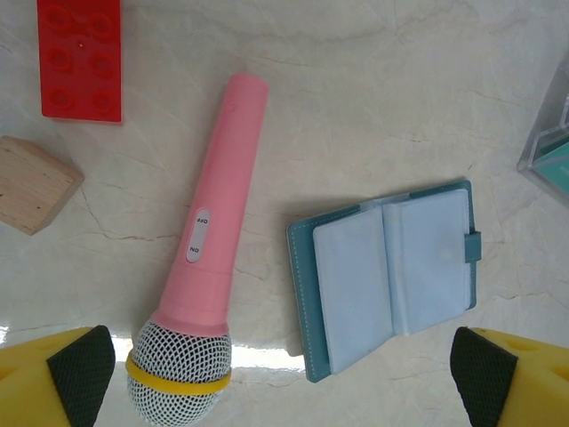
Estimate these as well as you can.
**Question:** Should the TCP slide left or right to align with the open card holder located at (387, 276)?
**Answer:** right

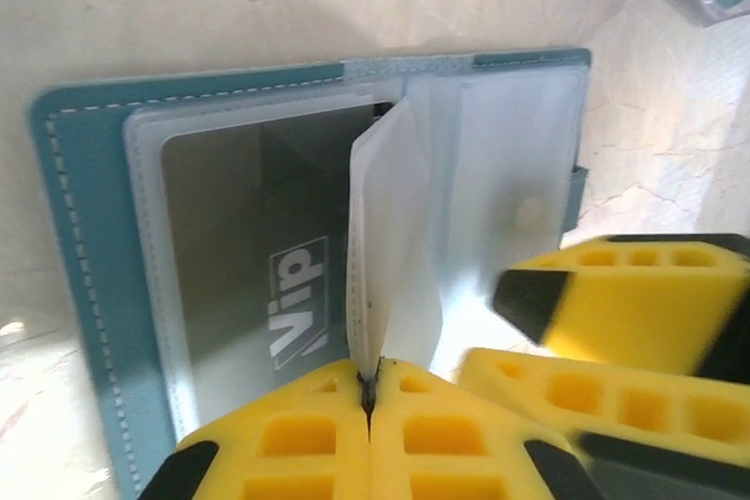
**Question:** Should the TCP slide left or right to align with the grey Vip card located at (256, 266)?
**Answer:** left

